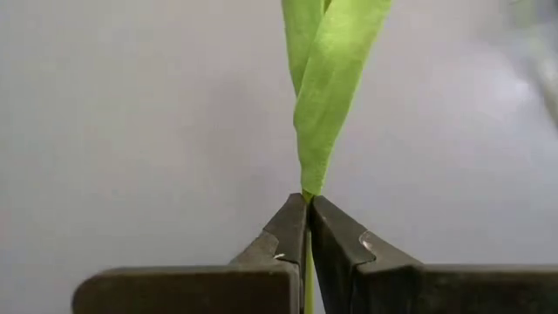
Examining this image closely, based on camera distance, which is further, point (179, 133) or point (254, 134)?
point (254, 134)

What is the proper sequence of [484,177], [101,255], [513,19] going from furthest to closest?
[513,19]
[484,177]
[101,255]

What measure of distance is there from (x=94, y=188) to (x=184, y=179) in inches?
2.04

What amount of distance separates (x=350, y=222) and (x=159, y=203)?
14.2 cm

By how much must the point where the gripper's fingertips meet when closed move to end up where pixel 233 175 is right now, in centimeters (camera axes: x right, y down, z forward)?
(-4.5, -0.7, 9.4)

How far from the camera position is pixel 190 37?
0.675 ft

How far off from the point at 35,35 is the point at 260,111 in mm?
145

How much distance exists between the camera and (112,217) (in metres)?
0.169

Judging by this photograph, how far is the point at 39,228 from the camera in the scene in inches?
6.08

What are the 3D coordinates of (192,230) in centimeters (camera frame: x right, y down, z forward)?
(-5.9, 4.7, 18.6)

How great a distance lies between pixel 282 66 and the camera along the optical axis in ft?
0.762

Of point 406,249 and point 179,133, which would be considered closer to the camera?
point 179,133

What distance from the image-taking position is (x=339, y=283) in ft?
0.221

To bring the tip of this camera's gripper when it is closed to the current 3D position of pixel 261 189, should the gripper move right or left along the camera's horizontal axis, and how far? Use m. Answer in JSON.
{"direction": "left", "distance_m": 0.025}

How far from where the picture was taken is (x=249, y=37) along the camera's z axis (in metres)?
0.225

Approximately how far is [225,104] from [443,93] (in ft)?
0.796

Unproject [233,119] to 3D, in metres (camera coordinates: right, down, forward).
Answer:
(-0.036, -0.029, 0.209)

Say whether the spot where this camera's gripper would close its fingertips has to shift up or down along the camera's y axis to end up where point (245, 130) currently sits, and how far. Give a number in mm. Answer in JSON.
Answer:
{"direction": "up", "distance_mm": 41}

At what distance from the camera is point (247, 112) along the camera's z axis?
21.4 cm

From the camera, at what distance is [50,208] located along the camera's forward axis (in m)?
0.158

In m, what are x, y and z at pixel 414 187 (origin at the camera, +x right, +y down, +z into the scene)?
(0.128, 0.026, 0.271)

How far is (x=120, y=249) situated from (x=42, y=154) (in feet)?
0.229

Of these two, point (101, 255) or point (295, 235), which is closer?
point (295, 235)

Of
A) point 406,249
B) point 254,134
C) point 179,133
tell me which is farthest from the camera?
point 406,249

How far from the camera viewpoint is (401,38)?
29.4 cm

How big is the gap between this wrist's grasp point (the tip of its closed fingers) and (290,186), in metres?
0.110

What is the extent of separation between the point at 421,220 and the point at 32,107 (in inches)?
12.22
